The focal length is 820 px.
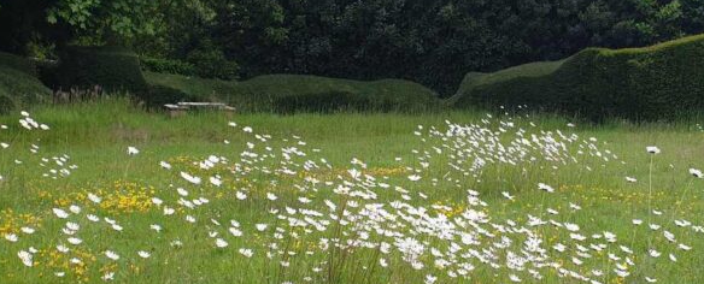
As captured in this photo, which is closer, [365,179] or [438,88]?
[365,179]

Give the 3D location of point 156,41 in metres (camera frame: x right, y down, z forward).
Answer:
(-5.91, -3.04, 25.35)

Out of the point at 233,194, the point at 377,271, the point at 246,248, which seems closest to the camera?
the point at 377,271

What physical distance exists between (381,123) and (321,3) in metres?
7.05

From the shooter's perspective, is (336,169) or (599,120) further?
(599,120)

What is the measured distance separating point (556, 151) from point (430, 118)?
5.77 m

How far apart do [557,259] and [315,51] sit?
16400mm

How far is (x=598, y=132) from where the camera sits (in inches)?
580

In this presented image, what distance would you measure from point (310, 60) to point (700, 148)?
1219cm

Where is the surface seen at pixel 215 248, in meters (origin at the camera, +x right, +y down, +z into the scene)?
(-0.94, 0.74, 5.71)

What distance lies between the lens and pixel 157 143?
1195 centimetres

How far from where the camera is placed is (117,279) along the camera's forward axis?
4.77 meters

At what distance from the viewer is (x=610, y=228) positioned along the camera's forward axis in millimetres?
6585

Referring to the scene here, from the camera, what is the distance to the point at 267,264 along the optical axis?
4.96 meters

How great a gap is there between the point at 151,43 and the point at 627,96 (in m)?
14.9

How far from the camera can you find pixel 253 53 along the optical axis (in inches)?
862

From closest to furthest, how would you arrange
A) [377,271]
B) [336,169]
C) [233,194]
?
[377,271] → [233,194] → [336,169]

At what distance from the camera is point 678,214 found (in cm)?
721

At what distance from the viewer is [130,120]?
521 inches

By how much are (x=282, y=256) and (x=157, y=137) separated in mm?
8552

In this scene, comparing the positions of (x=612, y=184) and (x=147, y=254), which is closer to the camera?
(x=147, y=254)

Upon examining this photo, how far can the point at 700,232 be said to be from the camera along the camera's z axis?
647cm

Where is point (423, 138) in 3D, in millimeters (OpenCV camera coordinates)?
(1167, -49, 13237)
